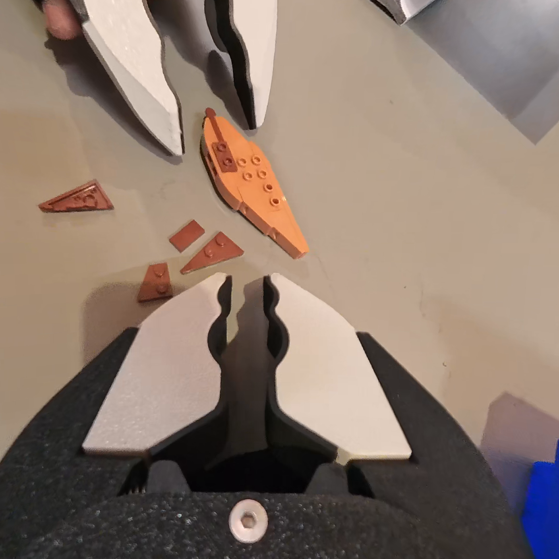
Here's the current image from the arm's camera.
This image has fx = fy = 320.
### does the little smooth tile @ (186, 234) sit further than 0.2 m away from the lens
no

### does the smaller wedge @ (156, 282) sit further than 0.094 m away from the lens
yes

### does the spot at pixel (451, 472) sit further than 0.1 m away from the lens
no

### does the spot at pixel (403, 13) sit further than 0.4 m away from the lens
no

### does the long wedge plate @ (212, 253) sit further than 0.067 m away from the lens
yes

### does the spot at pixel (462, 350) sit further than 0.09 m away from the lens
yes

